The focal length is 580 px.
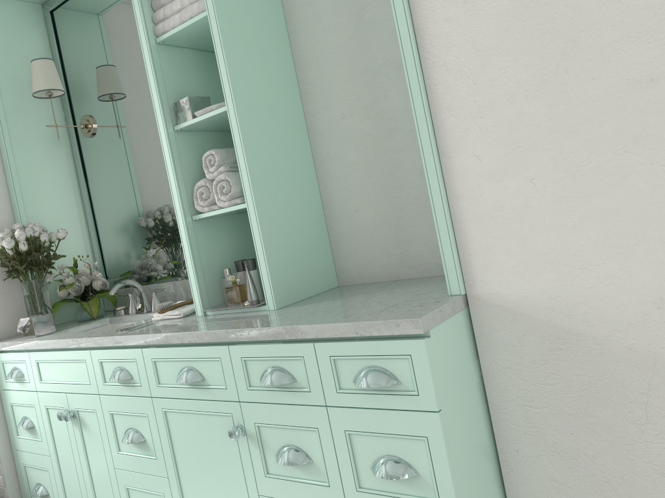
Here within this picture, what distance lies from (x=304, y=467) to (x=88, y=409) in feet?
4.32

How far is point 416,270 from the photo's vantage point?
243cm

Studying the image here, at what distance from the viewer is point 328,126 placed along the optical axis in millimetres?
2593

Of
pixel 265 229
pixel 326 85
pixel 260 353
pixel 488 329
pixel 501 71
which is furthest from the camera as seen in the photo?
pixel 326 85

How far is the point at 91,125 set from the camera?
363cm

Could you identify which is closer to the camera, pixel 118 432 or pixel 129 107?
pixel 118 432

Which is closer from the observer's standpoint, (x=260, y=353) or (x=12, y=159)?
(x=260, y=353)

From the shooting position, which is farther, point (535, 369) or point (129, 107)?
point (129, 107)

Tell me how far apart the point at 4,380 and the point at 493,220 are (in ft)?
9.48

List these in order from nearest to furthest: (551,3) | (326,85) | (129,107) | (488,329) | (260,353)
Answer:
(551,3)
(488,329)
(260,353)
(326,85)
(129,107)

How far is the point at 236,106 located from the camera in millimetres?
2318

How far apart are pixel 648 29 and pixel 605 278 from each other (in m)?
0.66

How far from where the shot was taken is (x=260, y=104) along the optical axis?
2431 millimetres

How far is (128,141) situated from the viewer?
11.3ft

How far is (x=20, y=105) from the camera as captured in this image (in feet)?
11.7

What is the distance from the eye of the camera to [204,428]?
2.25m

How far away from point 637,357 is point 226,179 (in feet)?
5.45

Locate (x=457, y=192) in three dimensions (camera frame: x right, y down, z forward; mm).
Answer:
(396, -103, 1825)

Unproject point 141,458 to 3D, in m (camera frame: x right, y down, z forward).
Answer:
(-0.84, 1.03, 2.53)

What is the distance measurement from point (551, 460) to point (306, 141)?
63.9 inches

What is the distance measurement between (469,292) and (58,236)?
2.49m

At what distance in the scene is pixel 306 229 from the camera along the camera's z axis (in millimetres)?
2550

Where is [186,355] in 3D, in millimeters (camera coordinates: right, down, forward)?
(-570, 510, 2249)
